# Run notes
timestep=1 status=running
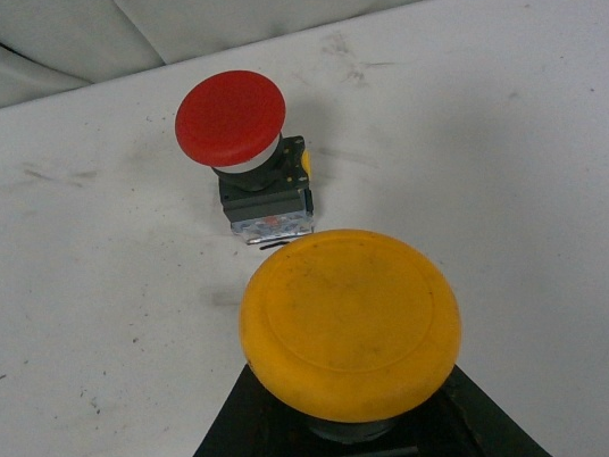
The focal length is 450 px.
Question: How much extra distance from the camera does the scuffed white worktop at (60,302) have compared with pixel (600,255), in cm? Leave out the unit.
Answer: 3.2

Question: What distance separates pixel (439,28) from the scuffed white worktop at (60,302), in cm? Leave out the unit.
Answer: 24.2

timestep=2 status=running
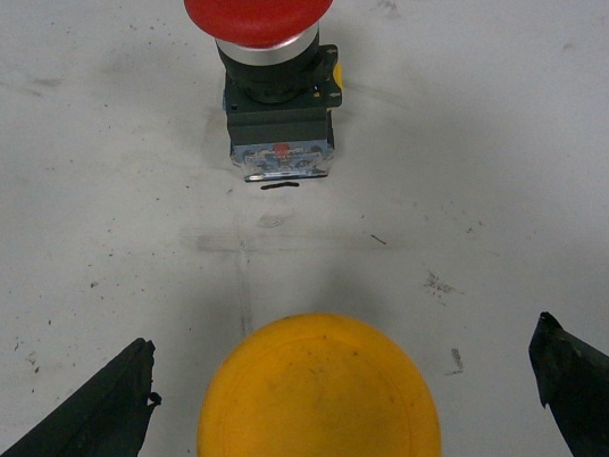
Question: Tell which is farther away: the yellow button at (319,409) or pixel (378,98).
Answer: pixel (378,98)

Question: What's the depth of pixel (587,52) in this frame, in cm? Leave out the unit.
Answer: 19.1

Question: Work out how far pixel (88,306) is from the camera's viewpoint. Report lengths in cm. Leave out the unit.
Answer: 15.5

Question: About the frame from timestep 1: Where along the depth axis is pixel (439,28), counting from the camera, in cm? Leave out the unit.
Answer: 24.8

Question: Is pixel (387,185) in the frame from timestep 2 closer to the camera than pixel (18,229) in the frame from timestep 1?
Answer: Yes

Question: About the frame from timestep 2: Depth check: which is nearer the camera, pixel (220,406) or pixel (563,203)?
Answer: pixel (220,406)

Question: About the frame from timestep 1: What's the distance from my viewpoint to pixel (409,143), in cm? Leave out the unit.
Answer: 22.0

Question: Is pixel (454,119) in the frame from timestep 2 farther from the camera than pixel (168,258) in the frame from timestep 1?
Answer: No

